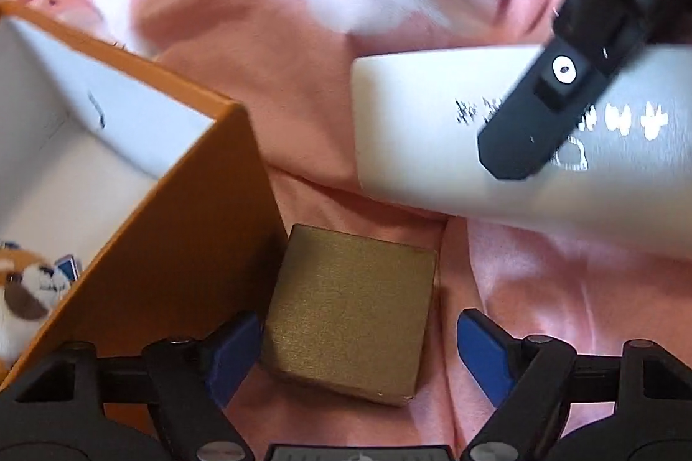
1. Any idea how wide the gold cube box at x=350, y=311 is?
My estimate is 6 centimetres.
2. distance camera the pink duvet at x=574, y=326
15 centimetres from the camera.
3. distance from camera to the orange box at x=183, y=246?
About 13 centimetres.
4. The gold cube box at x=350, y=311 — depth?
Roughly 16 centimetres.
